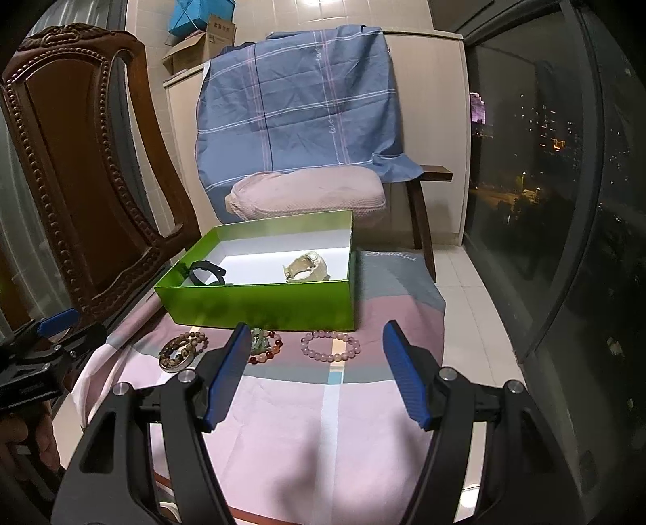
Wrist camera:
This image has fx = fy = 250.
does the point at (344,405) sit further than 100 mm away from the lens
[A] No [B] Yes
B
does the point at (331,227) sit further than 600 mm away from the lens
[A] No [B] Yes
A
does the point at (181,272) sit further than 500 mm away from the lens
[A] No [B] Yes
A
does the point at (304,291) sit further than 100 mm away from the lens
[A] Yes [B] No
A
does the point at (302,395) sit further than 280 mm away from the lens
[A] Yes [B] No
B
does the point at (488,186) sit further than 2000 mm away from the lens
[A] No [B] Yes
A
